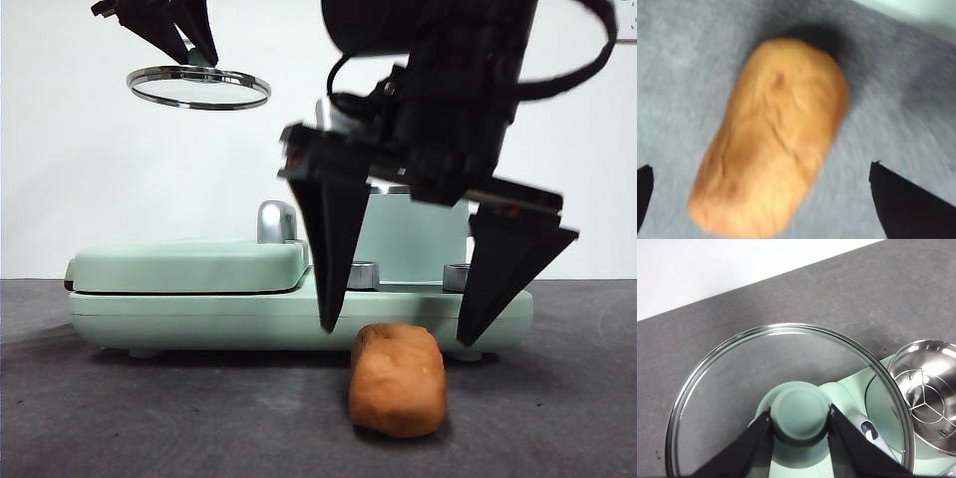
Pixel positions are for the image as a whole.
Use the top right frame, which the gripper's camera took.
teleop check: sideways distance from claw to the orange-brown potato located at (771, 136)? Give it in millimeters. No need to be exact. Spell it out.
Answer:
Right: three millimetres.
